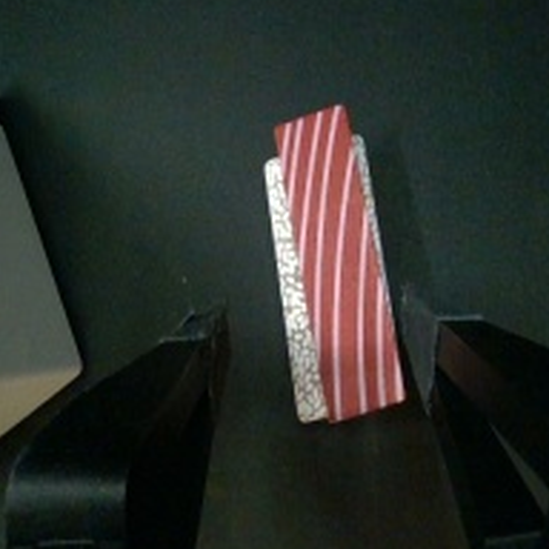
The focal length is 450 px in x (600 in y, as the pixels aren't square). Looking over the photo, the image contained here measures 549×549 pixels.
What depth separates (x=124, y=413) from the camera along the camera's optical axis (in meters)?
0.086

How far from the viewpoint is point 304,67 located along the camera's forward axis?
17.1 cm

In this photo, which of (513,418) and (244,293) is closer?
(513,418)

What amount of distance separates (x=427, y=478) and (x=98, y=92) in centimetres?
17.0

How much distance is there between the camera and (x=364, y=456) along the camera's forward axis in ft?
0.508

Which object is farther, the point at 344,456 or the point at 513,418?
the point at 344,456

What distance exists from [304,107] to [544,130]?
85mm

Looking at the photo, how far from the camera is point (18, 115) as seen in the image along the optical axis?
197mm

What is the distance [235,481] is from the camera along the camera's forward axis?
0.539 feet

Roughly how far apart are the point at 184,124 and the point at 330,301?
8.9cm

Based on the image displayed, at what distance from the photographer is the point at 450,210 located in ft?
0.507

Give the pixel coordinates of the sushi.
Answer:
(330,264)

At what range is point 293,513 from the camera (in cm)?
15.9

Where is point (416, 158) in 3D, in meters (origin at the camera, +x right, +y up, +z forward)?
(0.051, 0.031, 0.159)

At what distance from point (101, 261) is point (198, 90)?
0.212 feet

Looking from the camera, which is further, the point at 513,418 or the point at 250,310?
the point at 250,310

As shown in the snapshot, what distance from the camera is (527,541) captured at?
0.098 metres

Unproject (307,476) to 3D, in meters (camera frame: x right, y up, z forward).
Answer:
(0.012, -0.053, 0.159)
